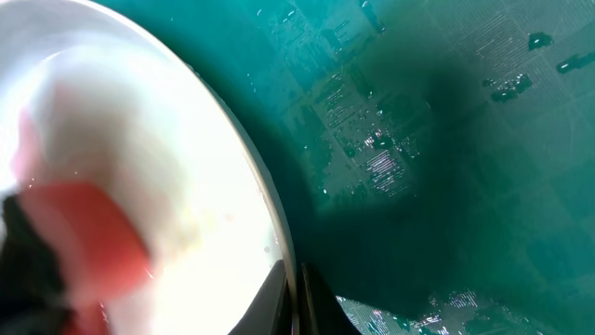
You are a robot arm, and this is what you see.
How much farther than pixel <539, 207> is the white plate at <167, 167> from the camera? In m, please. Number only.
0.038
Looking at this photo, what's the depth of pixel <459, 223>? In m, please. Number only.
0.078
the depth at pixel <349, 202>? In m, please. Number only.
0.088
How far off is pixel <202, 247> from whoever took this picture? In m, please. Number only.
0.109
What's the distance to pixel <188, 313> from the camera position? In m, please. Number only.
0.118
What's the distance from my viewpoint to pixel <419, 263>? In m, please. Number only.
0.084
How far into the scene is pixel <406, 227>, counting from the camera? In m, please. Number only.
0.083
